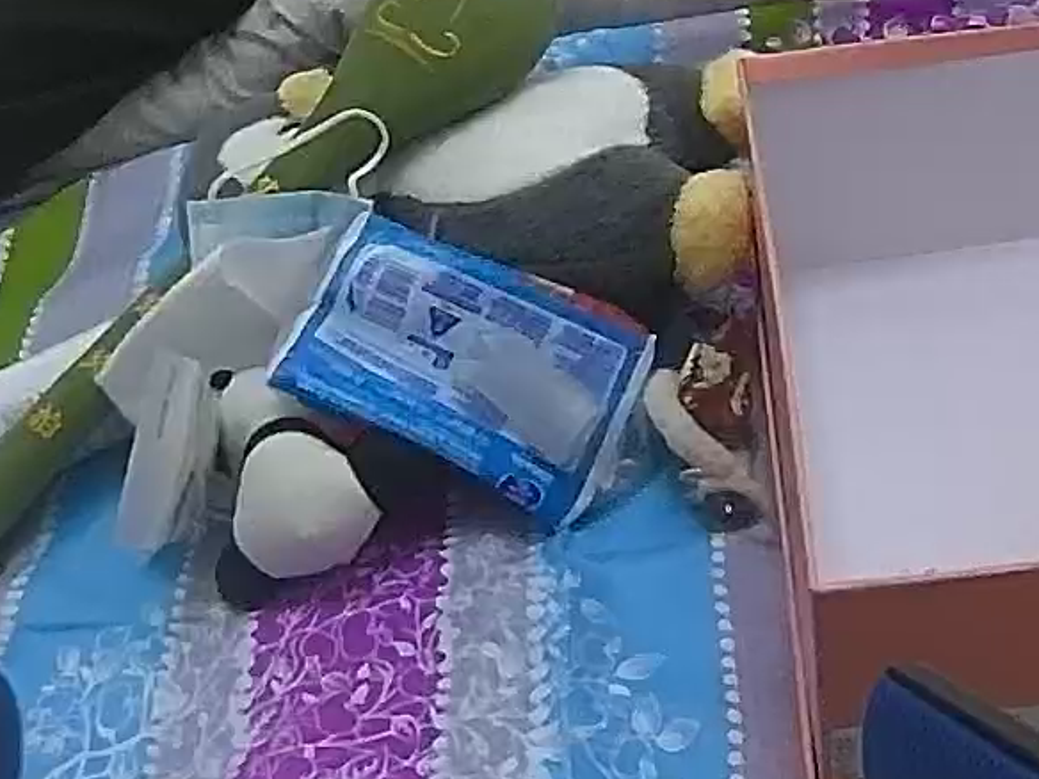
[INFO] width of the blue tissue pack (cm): 8.7
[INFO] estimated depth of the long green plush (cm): 61.5
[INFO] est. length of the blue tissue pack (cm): 14.3
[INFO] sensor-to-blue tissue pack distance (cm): 55.8
